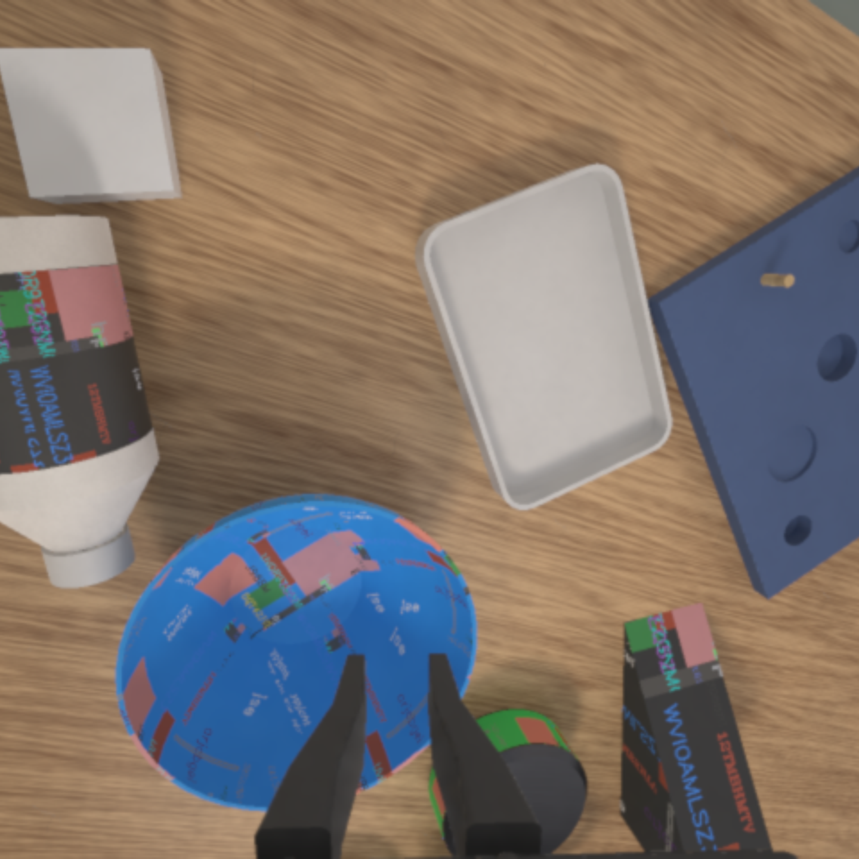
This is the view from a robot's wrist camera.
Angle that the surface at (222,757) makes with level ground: 68°
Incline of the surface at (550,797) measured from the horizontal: 0°
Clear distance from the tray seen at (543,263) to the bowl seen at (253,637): 5.2 centimetres
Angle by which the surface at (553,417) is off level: 0°
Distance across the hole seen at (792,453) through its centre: 3.3 centimetres
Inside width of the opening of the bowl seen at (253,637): 13.3 centimetres
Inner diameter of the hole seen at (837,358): 2.6 centimetres
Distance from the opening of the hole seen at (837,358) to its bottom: 0.9 centimetres
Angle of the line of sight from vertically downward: 23°
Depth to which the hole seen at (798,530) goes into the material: 1.0 centimetres
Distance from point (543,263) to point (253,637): 22.1 centimetres
